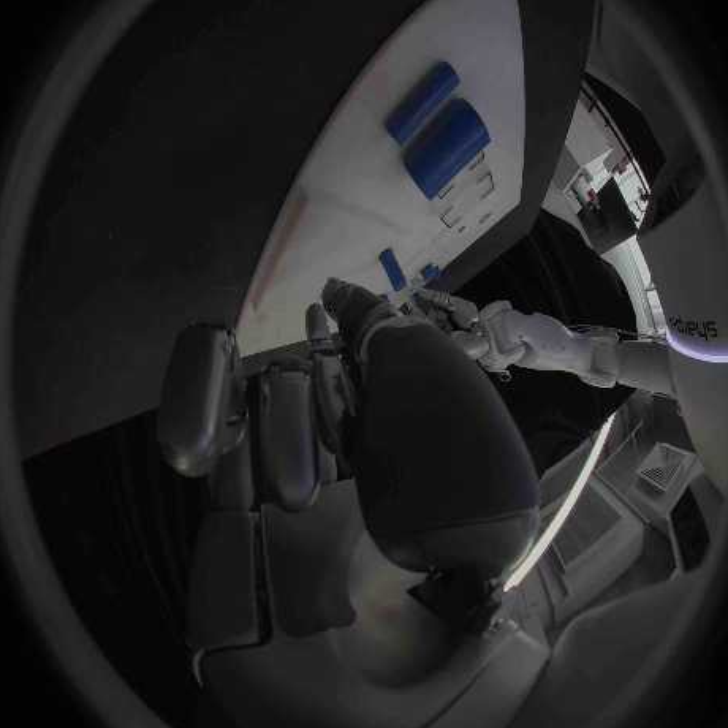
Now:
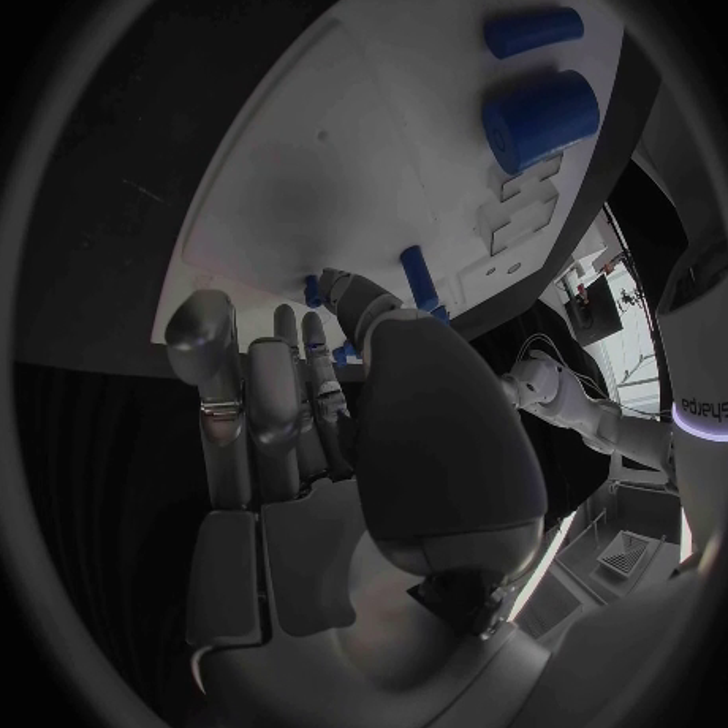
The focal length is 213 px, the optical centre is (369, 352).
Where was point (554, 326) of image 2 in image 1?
[568, 238]
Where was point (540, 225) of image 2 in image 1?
[485, 193]
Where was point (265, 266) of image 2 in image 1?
[299, 297]
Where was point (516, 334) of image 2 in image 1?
[529, 253]
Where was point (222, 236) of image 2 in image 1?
[276, 295]
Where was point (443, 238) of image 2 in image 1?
[408, 230]
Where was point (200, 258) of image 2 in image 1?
[265, 309]
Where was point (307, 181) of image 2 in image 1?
[313, 256]
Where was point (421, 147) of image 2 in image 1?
[371, 203]
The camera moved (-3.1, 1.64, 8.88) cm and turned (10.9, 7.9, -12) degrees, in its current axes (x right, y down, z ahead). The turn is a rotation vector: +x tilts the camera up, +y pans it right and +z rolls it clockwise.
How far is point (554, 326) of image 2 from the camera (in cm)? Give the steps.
Match in image 1: (568, 238)
Lens distortion: too large to triangulate
Estimated depth ≈ 111.2 cm
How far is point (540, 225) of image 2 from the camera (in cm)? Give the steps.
Match in image 1: (485, 193)
Lens distortion: too large to triangulate
Estimated depth ≈ 14.4 cm
